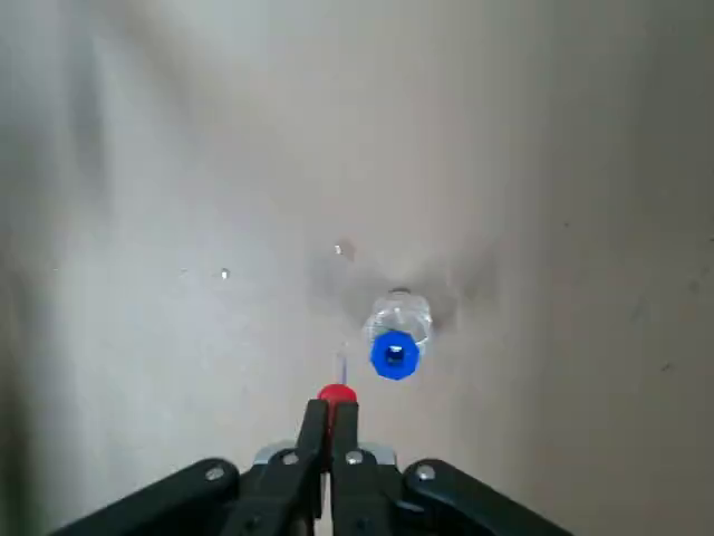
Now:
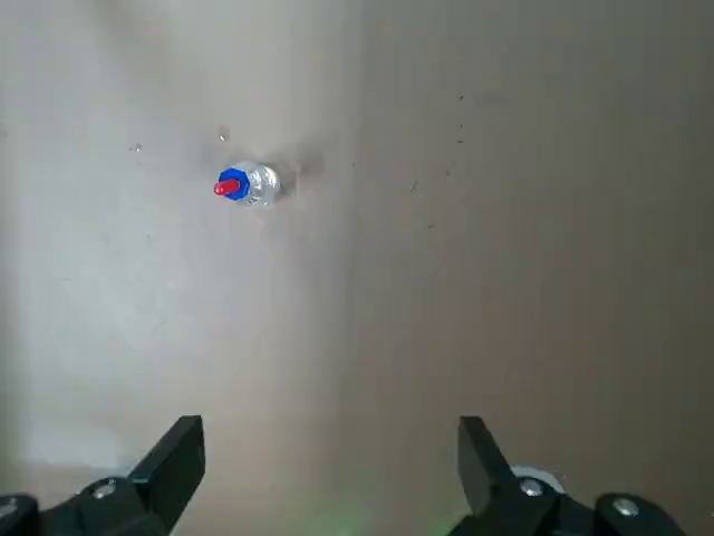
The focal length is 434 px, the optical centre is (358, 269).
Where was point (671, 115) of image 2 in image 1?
out of view
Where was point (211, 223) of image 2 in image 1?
[331, 372]
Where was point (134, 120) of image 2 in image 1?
[217, 236]
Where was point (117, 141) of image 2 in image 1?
[195, 266]
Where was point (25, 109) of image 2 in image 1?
[74, 233]
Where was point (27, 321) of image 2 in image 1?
[89, 499]
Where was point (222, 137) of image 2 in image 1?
[340, 249]
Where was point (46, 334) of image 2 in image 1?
hidden
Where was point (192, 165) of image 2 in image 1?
[300, 295]
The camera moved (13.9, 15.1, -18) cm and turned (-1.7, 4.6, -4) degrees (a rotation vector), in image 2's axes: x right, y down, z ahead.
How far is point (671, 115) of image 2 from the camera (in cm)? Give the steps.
Same point in image 1: out of view, so can't triangulate
Depth ≈ 53.6 cm
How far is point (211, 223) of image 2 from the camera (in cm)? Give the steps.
Same point in image 1: (331, 372)
Lens distortion: small
Without the rotation = (331, 372) rotated by (1.7, -4.6, 4) degrees = (289, 356)
Parallax in y = 356 - 223 = 133 px
Pixels from centre = 356 - 269 = 87 px
Depth = (focal length × move down - pixels from centre × move ahead) / parallax = (434 × 15.1 - 87 × (-18)) / 133 = (6553.4 - (-1566)) / 133 = 8119.4 / 133 = 61.0 cm
